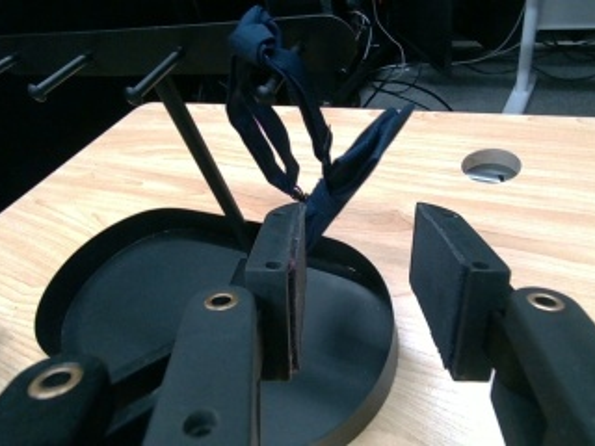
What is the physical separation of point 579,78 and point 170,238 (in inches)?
69.03

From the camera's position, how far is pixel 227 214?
314 mm

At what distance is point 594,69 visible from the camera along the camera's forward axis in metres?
1.521

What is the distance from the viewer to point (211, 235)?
0.378 metres

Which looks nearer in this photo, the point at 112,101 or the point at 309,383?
the point at 309,383

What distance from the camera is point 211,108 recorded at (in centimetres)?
58.5

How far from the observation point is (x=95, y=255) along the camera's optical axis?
1.270ft

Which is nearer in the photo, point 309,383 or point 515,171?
point 309,383

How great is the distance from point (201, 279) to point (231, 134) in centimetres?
23.4

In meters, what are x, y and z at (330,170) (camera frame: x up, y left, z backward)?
(0.025, -0.015, -0.187)

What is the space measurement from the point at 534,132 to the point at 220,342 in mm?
397

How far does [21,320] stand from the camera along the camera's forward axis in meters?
0.378

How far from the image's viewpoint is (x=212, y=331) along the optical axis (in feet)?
0.208

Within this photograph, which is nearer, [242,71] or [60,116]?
[242,71]

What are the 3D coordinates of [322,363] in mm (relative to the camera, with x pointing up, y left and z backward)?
(-91, -17, -261)

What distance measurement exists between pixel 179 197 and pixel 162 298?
0.139m

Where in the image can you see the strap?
[300,140]

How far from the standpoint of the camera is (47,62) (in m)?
0.253
